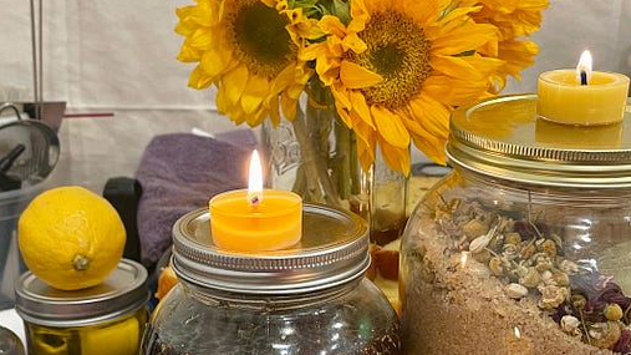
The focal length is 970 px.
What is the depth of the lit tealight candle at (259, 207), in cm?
59.0
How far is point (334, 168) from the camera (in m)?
0.773
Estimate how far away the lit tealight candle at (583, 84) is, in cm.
60.1
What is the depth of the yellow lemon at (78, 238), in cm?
89.6
